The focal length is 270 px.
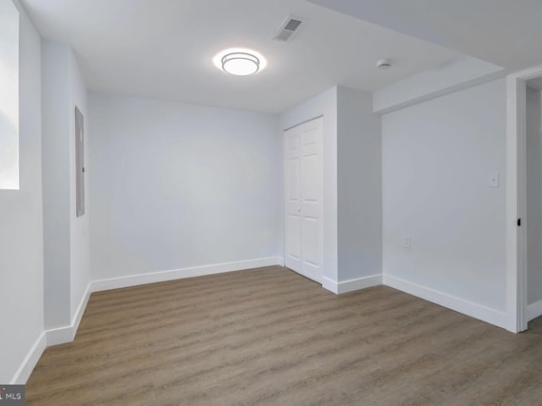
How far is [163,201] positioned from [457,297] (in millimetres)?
3628

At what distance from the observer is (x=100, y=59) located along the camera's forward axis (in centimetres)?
248

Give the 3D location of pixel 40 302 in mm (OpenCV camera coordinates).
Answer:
(-1747, 756, 2022)

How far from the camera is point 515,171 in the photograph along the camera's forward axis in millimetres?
2368

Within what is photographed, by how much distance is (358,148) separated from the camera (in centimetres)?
342

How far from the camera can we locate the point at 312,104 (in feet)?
12.0

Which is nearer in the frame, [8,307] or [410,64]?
[8,307]

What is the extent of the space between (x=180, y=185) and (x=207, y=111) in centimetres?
115

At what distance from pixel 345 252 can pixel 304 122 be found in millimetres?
1875

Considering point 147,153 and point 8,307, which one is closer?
point 8,307

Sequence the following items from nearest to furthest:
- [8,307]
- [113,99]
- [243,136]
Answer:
[8,307], [113,99], [243,136]

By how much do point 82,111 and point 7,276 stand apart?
1994 mm

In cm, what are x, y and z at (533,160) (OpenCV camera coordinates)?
(243, -40, 260)

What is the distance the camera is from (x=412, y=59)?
257cm

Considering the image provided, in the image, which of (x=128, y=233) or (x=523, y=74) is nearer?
(x=523, y=74)

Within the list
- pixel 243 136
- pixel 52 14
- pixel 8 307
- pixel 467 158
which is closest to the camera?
pixel 8 307

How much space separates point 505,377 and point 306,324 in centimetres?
138

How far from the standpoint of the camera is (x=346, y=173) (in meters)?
3.33

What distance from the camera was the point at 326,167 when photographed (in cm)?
345

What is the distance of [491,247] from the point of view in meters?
2.58

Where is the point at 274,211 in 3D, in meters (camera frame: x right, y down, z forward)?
(0.06, 0.14, 4.50)

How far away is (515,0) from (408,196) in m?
2.10

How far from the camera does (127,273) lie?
3.50m
